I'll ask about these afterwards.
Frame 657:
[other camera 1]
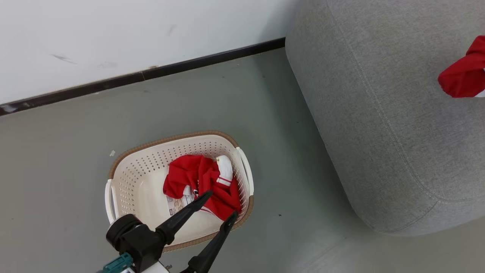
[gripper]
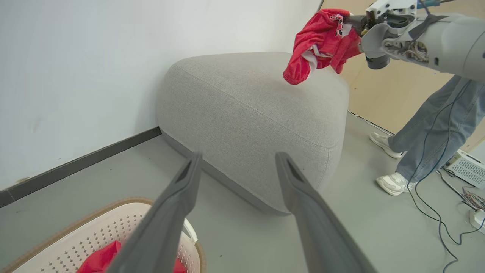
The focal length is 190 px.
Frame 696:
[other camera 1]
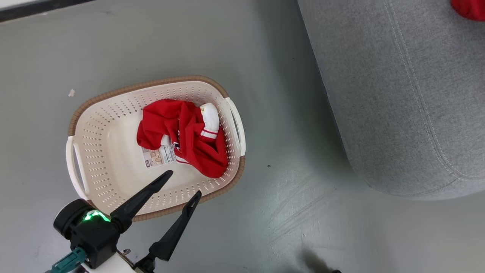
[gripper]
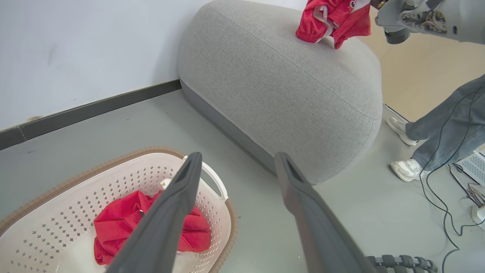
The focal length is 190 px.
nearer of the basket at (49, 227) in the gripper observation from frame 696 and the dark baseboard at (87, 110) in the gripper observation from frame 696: The basket
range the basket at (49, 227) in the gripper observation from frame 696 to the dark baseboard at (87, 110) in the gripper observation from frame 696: 12.5 inches
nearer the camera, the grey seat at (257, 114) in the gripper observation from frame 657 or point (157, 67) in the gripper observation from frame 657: The grey seat at (257, 114) in the gripper observation from frame 657
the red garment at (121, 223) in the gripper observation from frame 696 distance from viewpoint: 13.0 inches
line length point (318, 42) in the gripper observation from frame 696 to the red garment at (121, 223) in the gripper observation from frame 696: 22.3 inches
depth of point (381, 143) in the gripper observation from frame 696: 43.2 inches
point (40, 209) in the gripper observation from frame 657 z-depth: 16.8 inches
